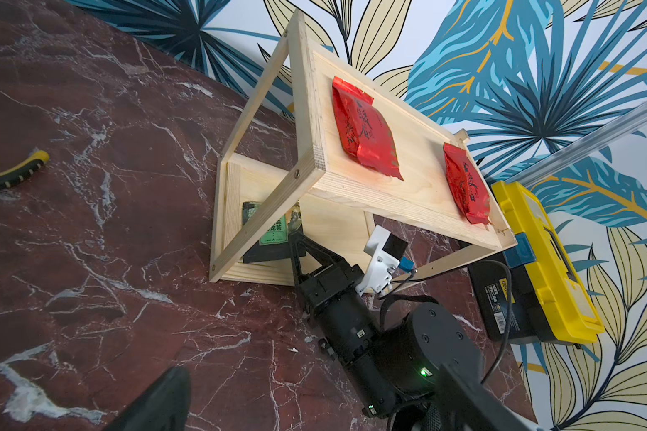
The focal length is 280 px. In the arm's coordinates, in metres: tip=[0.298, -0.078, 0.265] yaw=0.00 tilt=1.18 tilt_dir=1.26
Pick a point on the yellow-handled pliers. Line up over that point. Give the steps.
Yellow-handled pliers: pixel (24, 172)
Where the gripper would land: (153, 408)
Error right in the image ≈ -0.172 m
Error up in the image ≈ 0.177 m
Image right, in the arm's axes = (cos(yaw), sin(yaw)) = (cos(0.00), sin(0.00)) = (1.000, 0.000)
Image up, in the arm's axes = (-sin(yaw), cos(yaw)) = (0.000, 1.000)
Move = error right × image right + error up × image up = -0.172 × (1.000, 0.000) + 0.177 × (0.000, 1.000) = (-0.172, 0.177) m
Goal = tip + move = (0.298, -0.078) + (-0.172, 0.177) = (0.126, 0.099) m
Length of the move = √((-0.172)² + 0.177²) = 0.247 m
Lined up before moving (within 0.02 m)? 0.247 ≥ 0.02, so no
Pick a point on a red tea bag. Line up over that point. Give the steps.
Red tea bag: pixel (367, 139)
Where the gripper would land: (153, 408)
Error right in the image ≈ 0.069 m
Error up in the image ≈ 0.176 m
Image right, in the arm's axes = (cos(yaw), sin(yaw)) = (cos(0.00), sin(0.00)) = (1.000, 0.000)
Image up, in the arm's axes = (-sin(yaw), cos(yaw)) = (0.000, 1.000)
Move = error right × image right + error up × image up = 0.069 × (1.000, 0.000) + 0.176 × (0.000, 1.000) = (0.069, 0.176) m
Goal = tip + move = (0.298, -0.078) + (0.069, 0.176) = (0.367, 0.098) m
Length of the move = √(0.069² + 0.176²) = 0.189 m
Lined up before moving (within 0.02 m)? 0.189 ≥ 0.02, so no
